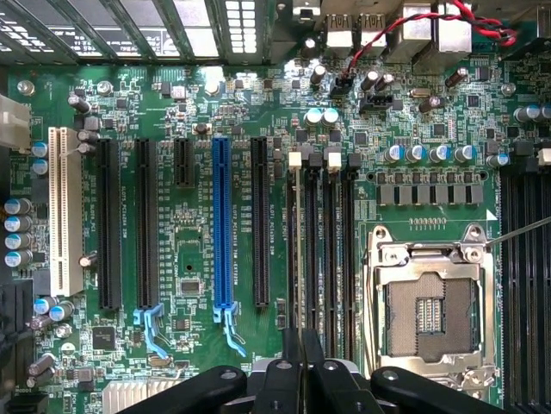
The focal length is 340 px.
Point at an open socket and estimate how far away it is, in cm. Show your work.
Pixel: (428, 302)
Edge pixels: (364, 312), (493, 310)
Size in the image = √((493 - 364)² + (312 - 310)²) = 129 px
Physical size ≈ 7.7 cm
Depth = focal length × physical size / size in the image = 340 × 7.7 / 129 = 20.3 cm
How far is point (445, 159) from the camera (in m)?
0.194
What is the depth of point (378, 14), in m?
0.174
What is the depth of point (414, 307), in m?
0.191
